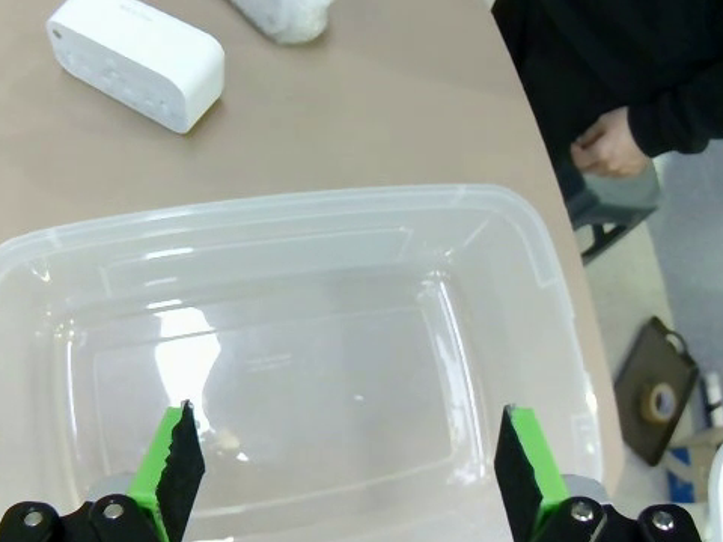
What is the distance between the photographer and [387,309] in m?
0.388

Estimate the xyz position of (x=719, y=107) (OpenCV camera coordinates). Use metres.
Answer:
(0.393, -0.173, 0.489)

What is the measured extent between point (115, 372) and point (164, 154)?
164mm

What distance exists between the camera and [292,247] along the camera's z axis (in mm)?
329

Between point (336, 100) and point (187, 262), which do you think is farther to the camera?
point (336, 100)

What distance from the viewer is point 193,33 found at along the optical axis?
1.113 ft

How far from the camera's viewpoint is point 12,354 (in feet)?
0.898

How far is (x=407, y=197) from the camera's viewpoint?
311mm

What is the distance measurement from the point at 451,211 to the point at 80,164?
0.267 m

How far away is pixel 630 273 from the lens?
1591mm

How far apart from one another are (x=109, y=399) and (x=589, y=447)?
0.299 m

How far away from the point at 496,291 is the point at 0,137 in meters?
0.387

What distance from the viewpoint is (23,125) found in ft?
1.181

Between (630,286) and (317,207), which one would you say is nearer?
(317,207)

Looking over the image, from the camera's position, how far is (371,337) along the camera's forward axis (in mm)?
380

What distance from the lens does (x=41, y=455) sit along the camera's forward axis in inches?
11.81

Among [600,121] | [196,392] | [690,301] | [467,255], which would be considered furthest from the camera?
[690,301]

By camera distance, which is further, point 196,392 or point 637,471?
point 637,471

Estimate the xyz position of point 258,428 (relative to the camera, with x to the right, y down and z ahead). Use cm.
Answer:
(-6.6, 10.3, 34.3)

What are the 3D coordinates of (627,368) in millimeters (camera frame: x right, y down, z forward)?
(784, 285, 1468)

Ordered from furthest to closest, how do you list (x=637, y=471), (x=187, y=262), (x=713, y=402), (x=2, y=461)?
(x=713, y=402) → (x=637, y=471) → (x=187, y=262) → (x=2, y=461)

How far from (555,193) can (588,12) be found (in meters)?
0.263

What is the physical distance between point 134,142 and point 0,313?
179 millimetres
